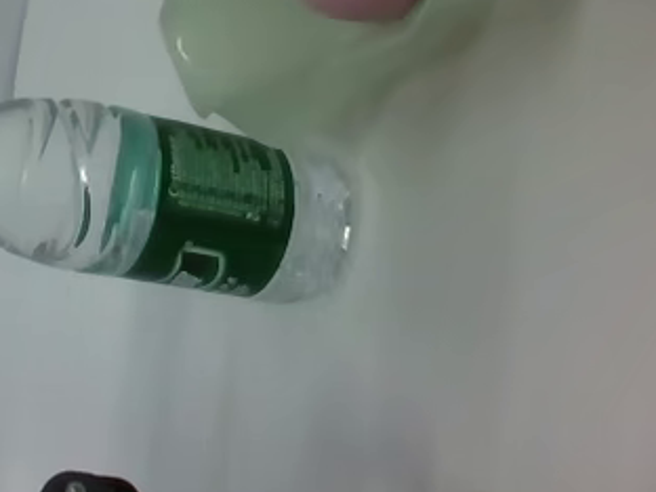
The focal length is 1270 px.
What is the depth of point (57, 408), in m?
0.695
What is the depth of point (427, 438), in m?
0.404
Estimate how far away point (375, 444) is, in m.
0.429
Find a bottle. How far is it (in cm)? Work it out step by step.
Pixel: (123, 198)
Edge pixels: (84, 271), (121, 107)
Span in the image = √((121 - 84)² + (271 - 107)²) = 168 px
True span ≈ 5.8 cm
Depth = focal length · true span / span in the image = 1270 · 5.8 / 168 = 43.8 cm
